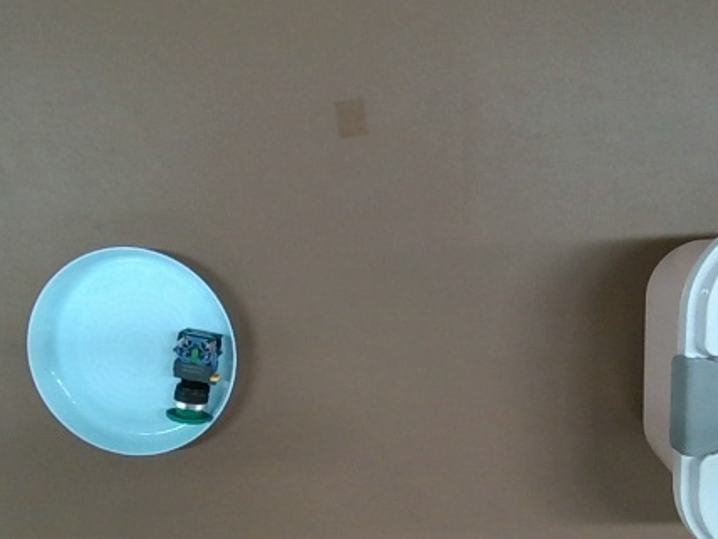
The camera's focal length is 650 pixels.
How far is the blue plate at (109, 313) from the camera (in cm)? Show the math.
Physical size ≈ 18.4 cm
Opposite edges: (131, 247), (131, 454)
Size in pixels = 454 - 247 = 207 px
Distance from the camera = focal length * physical size / size in pixels = 650 * 18.4 / 207 = 57.8 cm
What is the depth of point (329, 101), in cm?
53.3
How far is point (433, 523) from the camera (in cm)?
59.9
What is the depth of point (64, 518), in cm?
61.4
